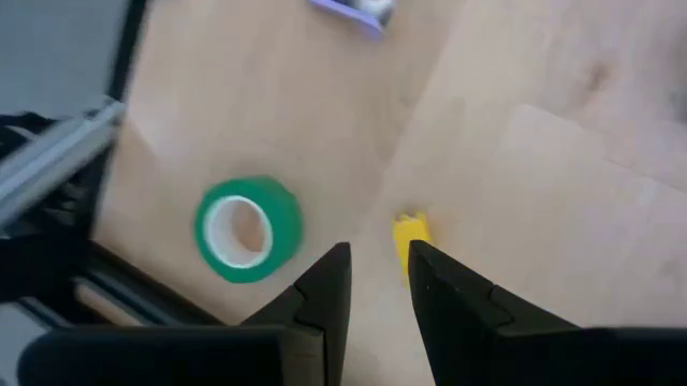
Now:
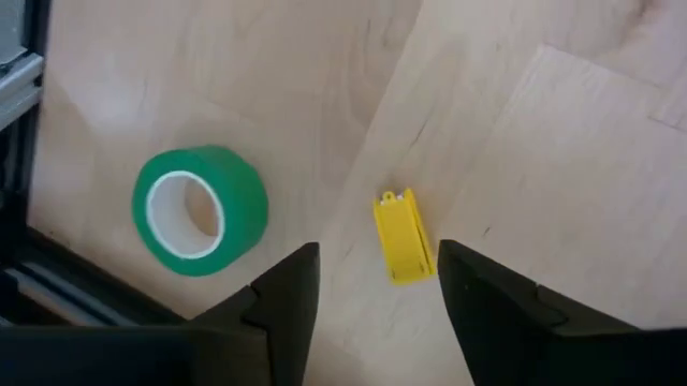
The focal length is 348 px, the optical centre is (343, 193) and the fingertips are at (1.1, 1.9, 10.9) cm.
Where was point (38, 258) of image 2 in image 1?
[103, 268]
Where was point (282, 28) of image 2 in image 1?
[323, 86]
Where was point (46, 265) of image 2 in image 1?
[110, 274]
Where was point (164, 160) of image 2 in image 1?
[223, 186]
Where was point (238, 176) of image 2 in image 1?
[283, 202]
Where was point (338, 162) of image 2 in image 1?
[364, 191]
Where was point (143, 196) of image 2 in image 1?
[204, 216]
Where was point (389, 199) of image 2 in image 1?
[404, 221]
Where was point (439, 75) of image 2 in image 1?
[445, 126]
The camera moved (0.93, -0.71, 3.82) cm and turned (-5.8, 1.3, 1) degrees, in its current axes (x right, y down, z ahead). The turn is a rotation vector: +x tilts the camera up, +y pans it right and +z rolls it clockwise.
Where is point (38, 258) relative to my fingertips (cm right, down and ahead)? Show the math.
Same point in image 1: (103, 268)
Lens distortion: small
Corrected for the turn = (103, 268) rotated by (5.8, -1.3, -1) degrees = (96, 237)
Disparity in x = 96 - 38 = 58 px
Pixels from centre = 96 - 343 = -247 px
Depth = (focal length * move right - pixels from centre * move ahead) / disparity = (348 * 0.93 - (-247) * 3.82) / 58 = (323.64 - (-943.54)) / 58 = 1267.18 / 58 = 21.8 cm
Right of the camera: about -19.4 cm
Down from the camera: about 4.2 cm
Offset = (right, down, depth) - fingertips = (-19.4, 4.2, 21.8) - (1.1, 1.9, 10.9) = (-20.5, 2.3, 10.9) cm
Between the fingers? no
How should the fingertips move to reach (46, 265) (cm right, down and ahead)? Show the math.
Same point in image 1: (110, 274)
Lens distortion: small
Corrected for the turn = (110, 274) rotated by (5.8, -1.3, -1) degrees = (104, 243)
Disparity in x = 104 - 46 = 58 px
Pixels from centre = 104 - 343 = -239 px
Depth = (focal length * move right - pixels from centre * move ahead) / disparity = (348 * 0.93 - (-239) * 3.82) / 58 = (323.64 - (-912.98)) / 58 = 1236.62 / 58 = 21.3 cm
Right of the camera: about -18.5 cm
Down from the camera: about 4.5 cm
Offset = (right, down, depth) - fingertips = (-18.5, 4.5, 21.3) - (1.1, 1.9, 10.9) = (-19.6, 2.6, 10.4) cm
Between the fingers? no
